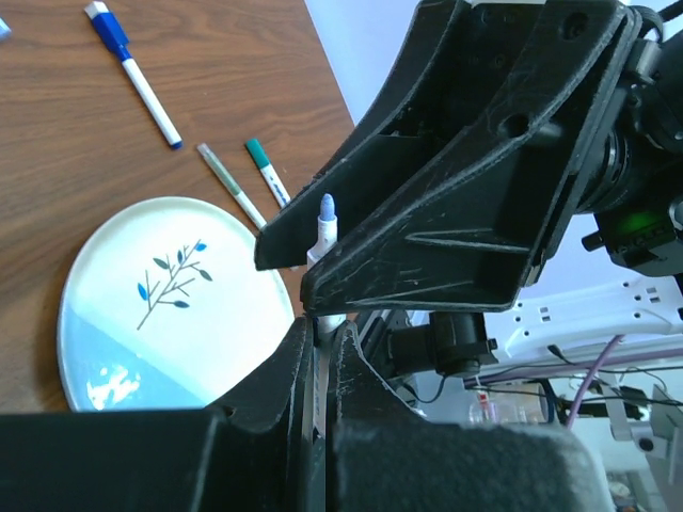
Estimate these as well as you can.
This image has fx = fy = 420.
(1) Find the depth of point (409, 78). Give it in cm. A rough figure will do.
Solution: around 16 cm
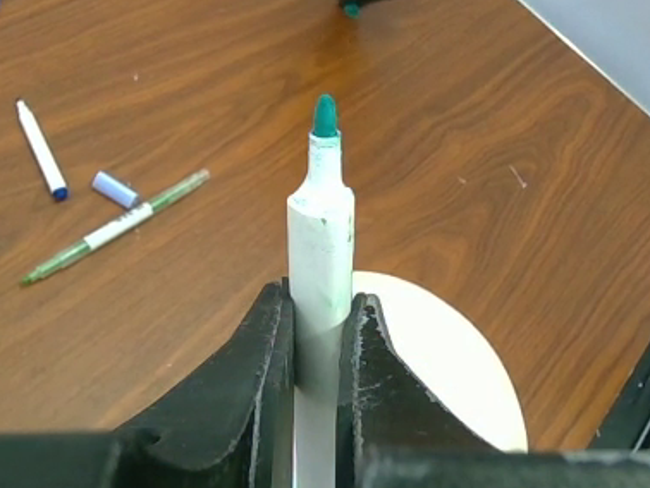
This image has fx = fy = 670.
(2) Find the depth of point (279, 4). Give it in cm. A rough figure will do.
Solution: around 61 cm
